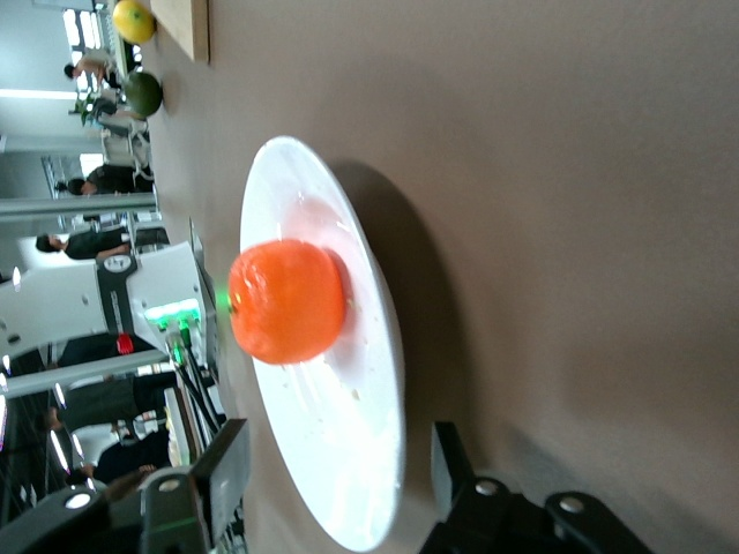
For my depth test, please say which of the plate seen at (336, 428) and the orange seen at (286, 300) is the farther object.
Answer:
plate
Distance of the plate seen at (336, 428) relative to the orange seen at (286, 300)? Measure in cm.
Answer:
9.2
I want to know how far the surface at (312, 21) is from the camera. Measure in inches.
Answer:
9.7
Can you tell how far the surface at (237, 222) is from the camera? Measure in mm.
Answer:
465
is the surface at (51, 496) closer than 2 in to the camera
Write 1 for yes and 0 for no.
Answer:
0
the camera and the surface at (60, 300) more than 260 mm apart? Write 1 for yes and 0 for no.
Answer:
1
